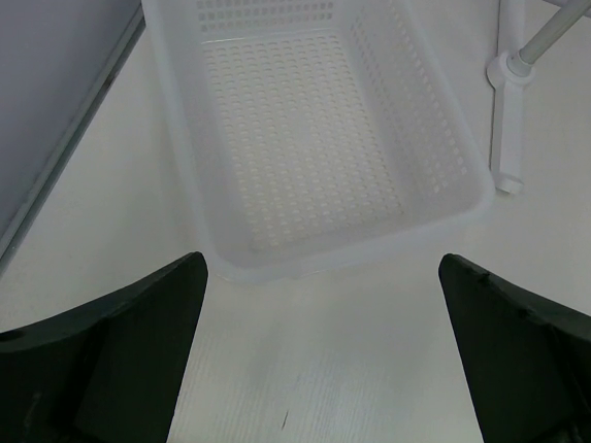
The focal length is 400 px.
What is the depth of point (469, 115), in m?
0.517
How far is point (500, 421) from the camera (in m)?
0.102
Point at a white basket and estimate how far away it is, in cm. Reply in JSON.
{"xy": [326, 148], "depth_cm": 45.7}
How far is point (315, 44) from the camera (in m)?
0.503
